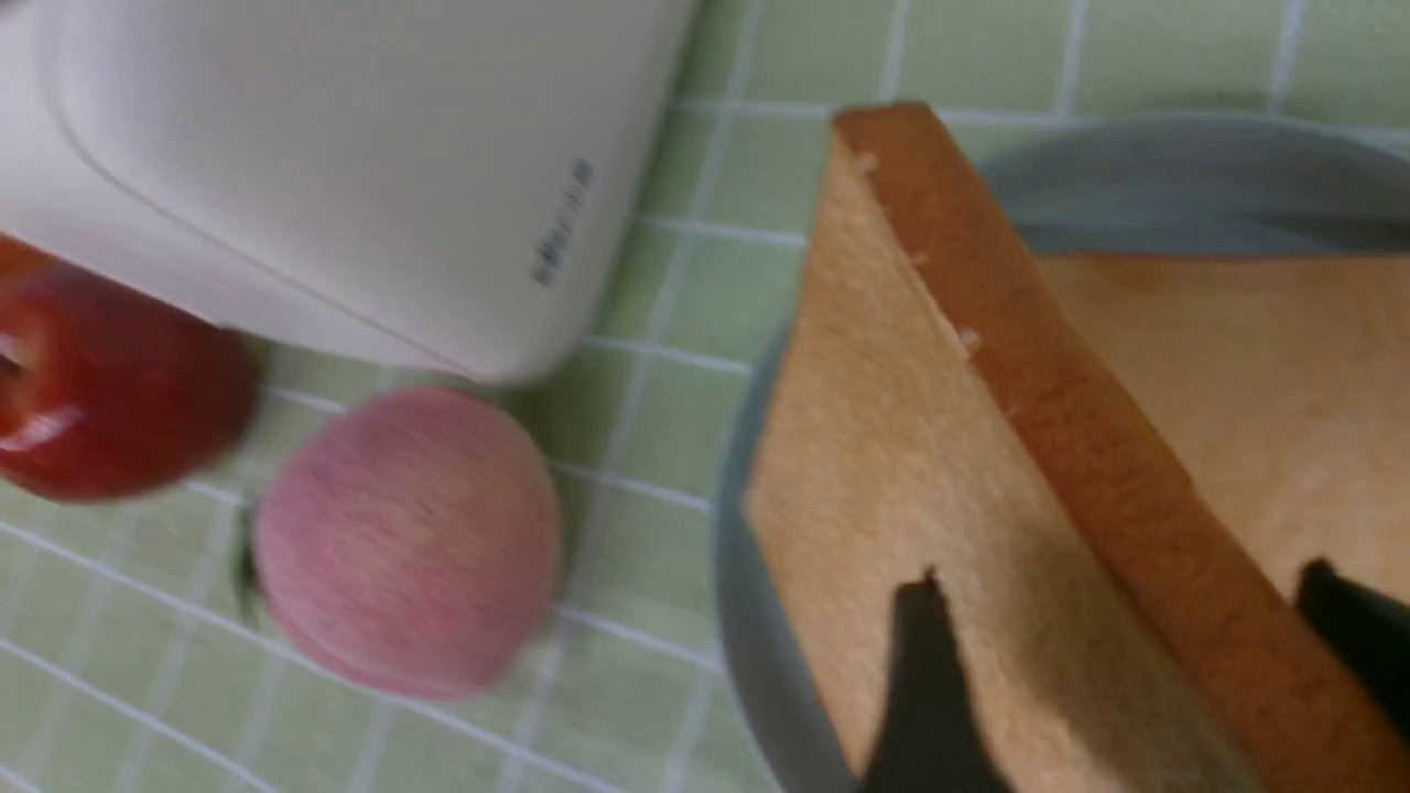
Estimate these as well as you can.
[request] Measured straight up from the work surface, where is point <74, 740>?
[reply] 0.000 m
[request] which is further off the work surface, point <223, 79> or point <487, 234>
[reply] point <223, 79>
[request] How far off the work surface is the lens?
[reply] 0.245 m
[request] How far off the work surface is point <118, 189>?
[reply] 0.145 m
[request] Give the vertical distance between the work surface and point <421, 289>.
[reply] 0.081 m
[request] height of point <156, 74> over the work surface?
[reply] 0.151 m
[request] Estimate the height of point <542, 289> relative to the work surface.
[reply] 0.046 m
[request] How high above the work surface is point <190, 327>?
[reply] 0.041 m
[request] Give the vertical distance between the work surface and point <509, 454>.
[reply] 0.042 m
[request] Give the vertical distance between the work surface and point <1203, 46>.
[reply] 0.000 m
